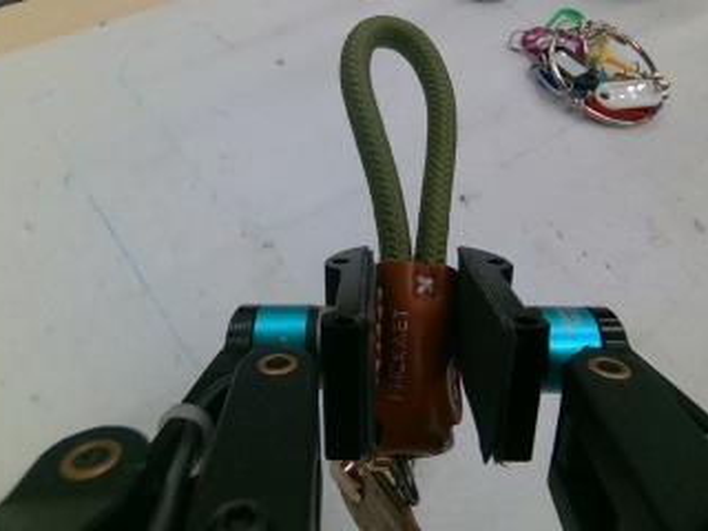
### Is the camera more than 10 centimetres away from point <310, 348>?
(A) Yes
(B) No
(B) No

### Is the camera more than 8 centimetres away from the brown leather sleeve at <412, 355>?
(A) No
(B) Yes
(B) Yes

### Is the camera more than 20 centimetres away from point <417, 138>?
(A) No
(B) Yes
(B) Yes

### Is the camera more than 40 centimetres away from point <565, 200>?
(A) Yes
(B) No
(B) No

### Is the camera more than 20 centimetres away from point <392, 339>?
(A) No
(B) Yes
(A) No

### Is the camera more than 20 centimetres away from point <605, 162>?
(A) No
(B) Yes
(B) Yes

